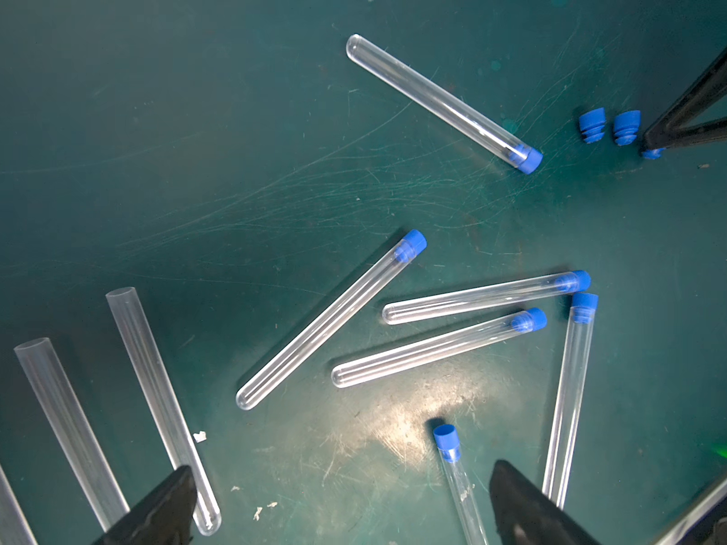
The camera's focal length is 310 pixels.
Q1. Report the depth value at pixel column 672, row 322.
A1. From where the picture was taken, pixel column 672, row 322 is about 0.268 m away.

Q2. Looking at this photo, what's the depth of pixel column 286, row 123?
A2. Pixel column 286, row 123 sits 0.207 m from the camera.

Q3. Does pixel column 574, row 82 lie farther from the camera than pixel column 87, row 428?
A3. yes

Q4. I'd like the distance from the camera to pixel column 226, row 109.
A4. From the look of it, pixel column 226, row 109 is 0.199 m from the camera.

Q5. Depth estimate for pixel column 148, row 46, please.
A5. Seen from the camera, pixel column 148, row 46 lies at a depth of 0.192 m.

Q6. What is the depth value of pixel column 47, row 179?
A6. The scene depth at pixel column 47, row 179 is 0.173 m.

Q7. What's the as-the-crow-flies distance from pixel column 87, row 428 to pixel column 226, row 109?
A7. Between pixel column 87, row 428 and pixel column 226, row 109, the distance is 0.205 m.

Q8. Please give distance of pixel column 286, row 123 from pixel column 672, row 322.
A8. The 3D distance between pixel column 286, row 123 and pixel column 672, row 322 comes to 0.339 m.

